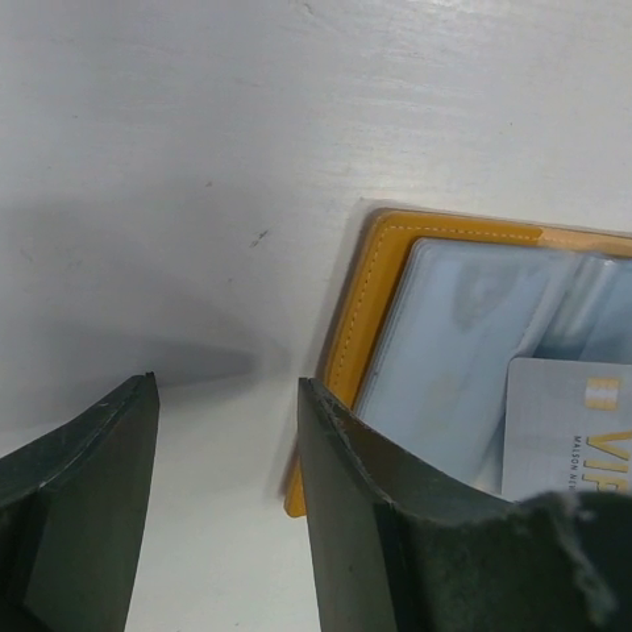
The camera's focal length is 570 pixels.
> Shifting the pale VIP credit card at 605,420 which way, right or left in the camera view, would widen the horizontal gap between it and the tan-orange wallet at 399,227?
Right
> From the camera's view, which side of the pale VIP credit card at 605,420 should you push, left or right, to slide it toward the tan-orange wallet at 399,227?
Right
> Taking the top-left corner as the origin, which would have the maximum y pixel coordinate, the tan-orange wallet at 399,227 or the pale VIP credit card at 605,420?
The pale VIP credit card
